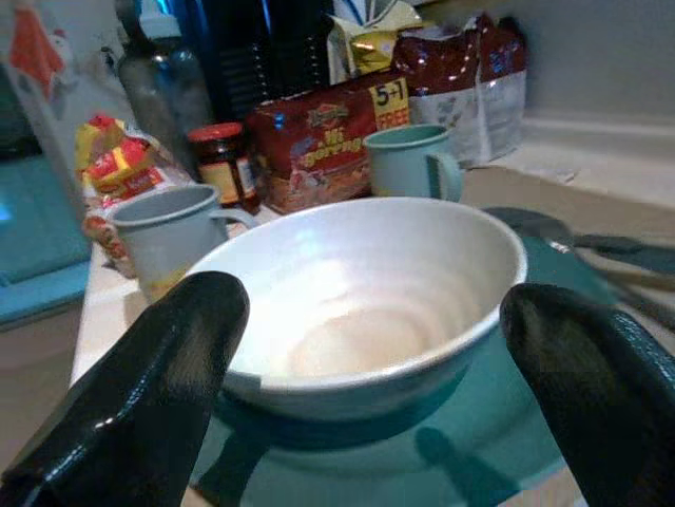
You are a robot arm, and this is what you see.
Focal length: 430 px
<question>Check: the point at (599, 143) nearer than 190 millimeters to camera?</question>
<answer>No</answer>
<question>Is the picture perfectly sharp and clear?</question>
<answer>No, the picture looks somewhat soft and grainy.</answer>
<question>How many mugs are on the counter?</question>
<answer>There are two mugs.</answer>
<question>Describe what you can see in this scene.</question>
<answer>A pale bowl sits on a green plate on a countertop, between two black gripper fingers. Behind it are mugs, a jar with a red lid, a dark bottle and several food packages. A dark spoon-like utensil lies off to the right.</answer>
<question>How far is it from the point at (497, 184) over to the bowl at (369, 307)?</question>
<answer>274 millimeters</answer>
